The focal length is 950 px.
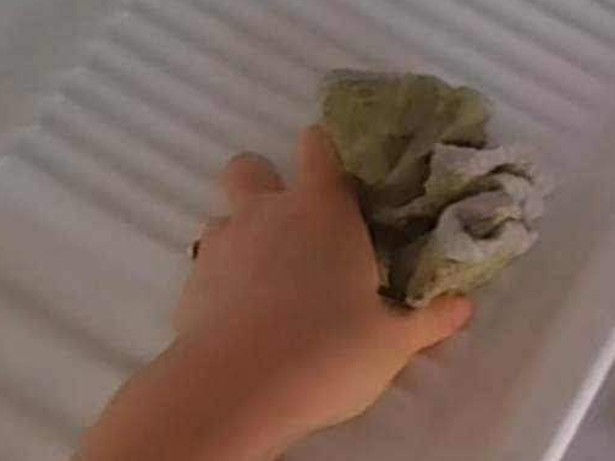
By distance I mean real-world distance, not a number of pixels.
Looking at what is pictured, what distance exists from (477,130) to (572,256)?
67 mm

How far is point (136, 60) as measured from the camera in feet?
1.31

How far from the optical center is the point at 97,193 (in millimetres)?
387

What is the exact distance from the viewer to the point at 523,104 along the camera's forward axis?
378 mm

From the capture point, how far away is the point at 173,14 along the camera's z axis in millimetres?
404

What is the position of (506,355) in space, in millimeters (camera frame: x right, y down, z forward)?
(73, 46, 347)

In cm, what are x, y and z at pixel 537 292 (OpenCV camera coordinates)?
(8.6, 2.4, 35.0)

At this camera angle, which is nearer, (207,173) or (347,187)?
(347,187)

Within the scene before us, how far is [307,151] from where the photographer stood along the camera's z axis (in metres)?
0.34

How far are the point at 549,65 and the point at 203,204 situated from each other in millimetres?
151

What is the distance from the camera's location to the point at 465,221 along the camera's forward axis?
31.0cm

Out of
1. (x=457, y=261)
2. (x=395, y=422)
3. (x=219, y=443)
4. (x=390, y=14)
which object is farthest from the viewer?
(x=390, y=14)

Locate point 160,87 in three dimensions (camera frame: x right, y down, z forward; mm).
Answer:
(-59, -58, 396)

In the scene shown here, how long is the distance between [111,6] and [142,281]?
11.8 centimetres

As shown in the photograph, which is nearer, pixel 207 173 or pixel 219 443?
pixel 219 443

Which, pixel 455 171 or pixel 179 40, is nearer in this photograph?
pixel 455 171

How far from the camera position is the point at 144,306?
376 millimetres

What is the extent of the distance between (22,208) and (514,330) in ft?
0.64

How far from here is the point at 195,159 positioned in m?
0.39

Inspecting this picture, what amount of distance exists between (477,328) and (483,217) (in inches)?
2.24

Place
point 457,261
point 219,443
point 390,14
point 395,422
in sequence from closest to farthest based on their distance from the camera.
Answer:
1. point 219,443
2. point 457,261
3. point 395,422
4. point 390,14

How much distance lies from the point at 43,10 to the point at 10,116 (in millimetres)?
48

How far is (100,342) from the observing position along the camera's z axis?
1.231 ft
